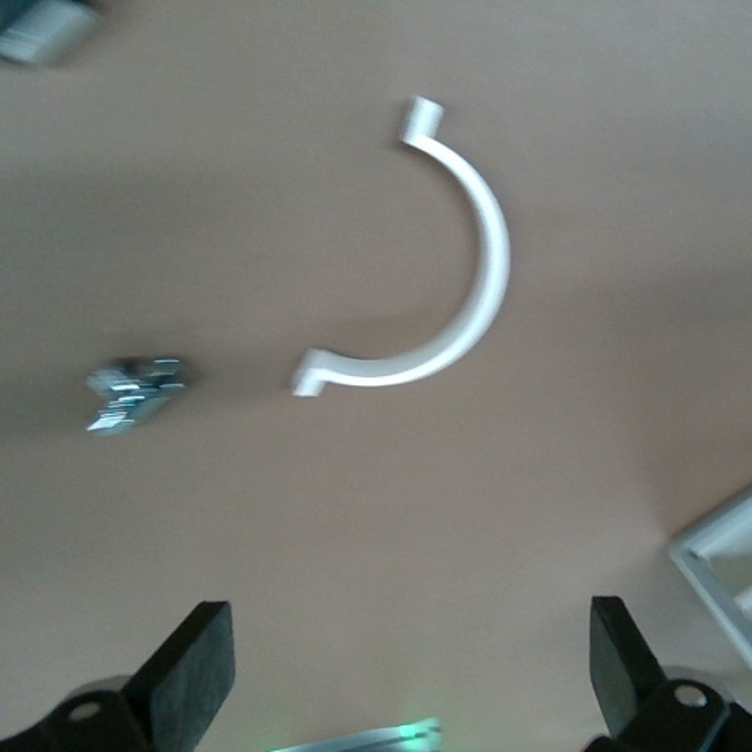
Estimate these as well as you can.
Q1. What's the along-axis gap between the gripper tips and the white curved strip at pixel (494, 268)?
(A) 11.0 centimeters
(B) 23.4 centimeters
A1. B

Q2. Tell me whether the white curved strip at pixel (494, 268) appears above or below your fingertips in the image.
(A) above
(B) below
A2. A

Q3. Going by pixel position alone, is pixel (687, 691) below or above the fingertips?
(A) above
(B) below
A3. B

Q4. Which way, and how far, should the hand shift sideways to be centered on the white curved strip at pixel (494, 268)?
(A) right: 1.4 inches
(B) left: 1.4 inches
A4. A

